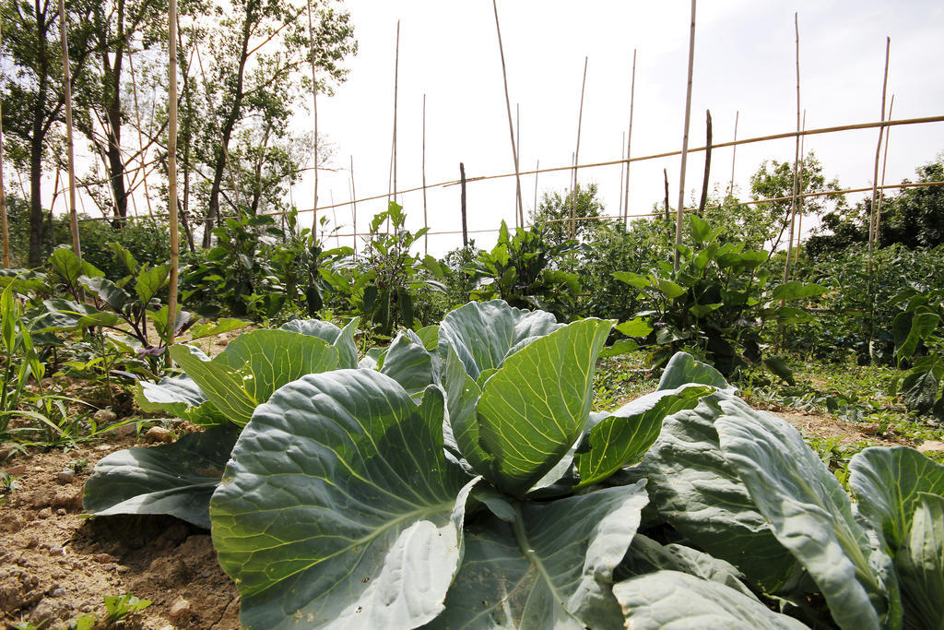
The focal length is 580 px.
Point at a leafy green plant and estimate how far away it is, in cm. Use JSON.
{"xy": [713, 304], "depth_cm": 171.7}
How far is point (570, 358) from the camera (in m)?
0.580
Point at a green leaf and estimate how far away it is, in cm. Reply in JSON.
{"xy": [712, 491], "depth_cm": 58.5}
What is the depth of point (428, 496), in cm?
63.7
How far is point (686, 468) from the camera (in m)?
0.609
